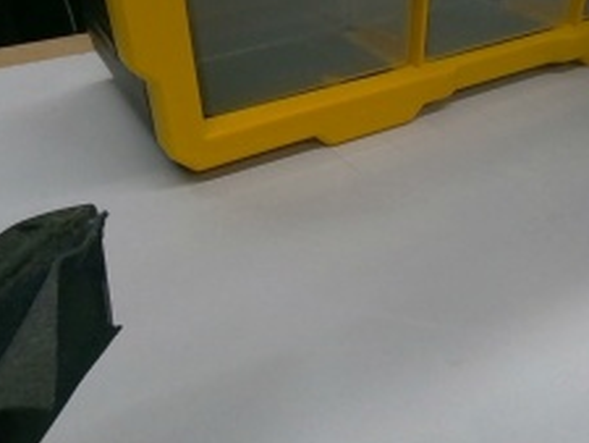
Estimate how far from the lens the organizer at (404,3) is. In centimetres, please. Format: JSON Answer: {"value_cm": 26.9}
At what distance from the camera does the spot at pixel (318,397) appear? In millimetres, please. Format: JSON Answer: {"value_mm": 168}
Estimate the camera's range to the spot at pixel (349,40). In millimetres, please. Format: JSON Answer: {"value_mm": 266}
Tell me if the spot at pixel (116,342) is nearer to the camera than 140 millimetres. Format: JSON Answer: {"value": false}
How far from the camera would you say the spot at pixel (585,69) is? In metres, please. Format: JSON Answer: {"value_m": 0.342}
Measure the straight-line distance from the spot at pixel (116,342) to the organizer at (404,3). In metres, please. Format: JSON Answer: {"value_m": 0.199}
